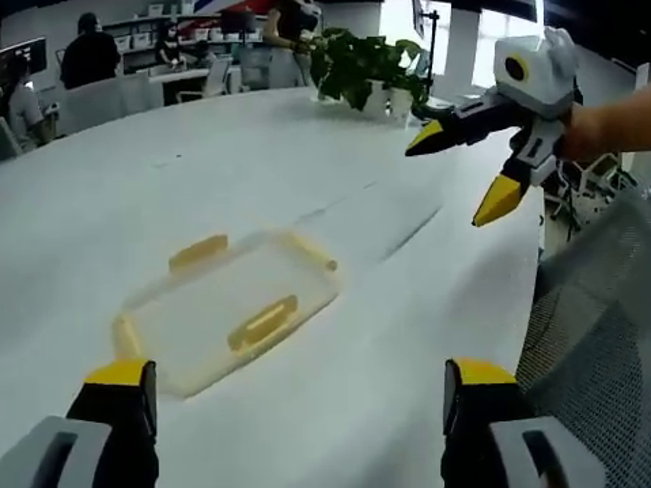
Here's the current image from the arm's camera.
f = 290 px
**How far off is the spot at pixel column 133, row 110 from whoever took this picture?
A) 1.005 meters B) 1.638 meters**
A

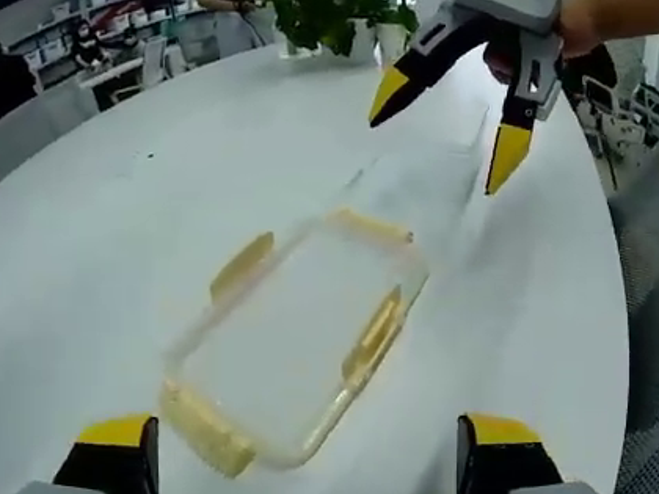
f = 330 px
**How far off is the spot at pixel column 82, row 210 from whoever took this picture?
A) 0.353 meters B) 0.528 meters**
A

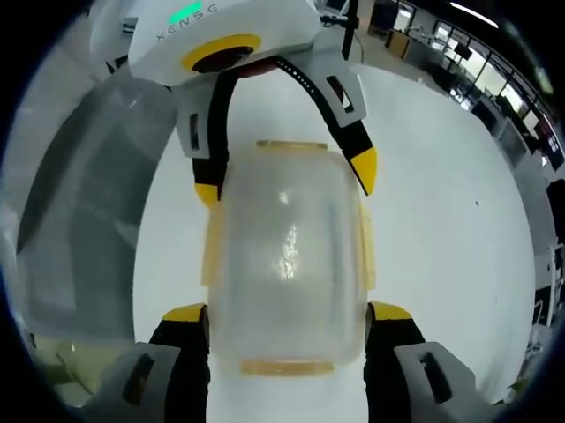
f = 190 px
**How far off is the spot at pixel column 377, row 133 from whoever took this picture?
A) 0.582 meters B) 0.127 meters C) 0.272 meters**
C

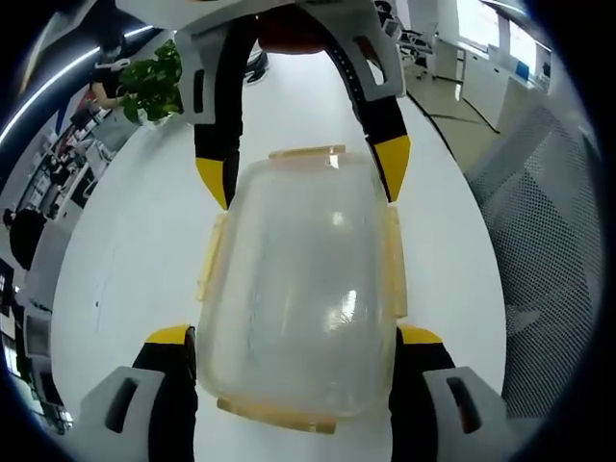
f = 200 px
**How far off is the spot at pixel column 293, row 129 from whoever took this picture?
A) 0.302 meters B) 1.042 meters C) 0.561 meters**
A

